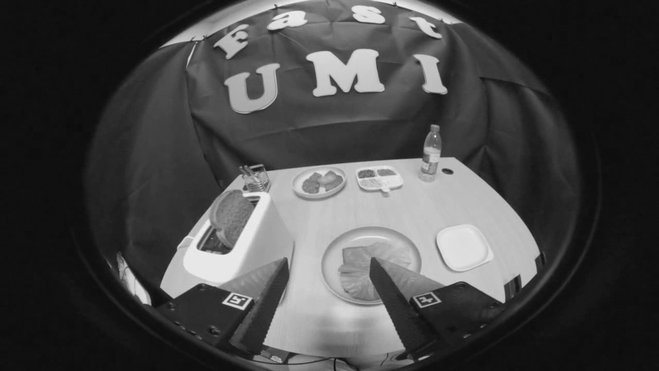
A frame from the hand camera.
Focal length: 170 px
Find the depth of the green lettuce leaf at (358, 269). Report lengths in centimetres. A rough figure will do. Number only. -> 29
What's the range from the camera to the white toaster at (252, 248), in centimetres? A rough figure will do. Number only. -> 20
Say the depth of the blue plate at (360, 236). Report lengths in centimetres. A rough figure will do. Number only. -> 38
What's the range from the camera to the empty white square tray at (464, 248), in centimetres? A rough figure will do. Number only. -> 29
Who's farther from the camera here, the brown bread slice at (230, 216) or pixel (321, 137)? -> pixel (321, 137)
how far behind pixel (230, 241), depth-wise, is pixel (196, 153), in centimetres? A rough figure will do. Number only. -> 47
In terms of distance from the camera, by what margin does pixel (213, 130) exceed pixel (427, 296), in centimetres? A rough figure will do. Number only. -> 64
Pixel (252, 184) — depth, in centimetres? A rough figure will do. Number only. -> 58
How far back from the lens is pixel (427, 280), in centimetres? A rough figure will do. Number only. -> 9
